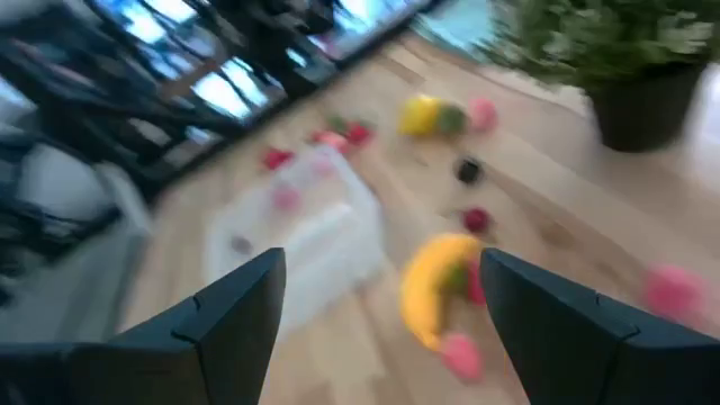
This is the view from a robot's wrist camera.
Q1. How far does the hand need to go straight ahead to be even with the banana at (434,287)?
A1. approximately 14.6 cm

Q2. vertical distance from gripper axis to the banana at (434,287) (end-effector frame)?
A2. 10.4 cm down

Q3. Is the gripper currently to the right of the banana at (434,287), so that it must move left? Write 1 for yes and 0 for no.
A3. 0

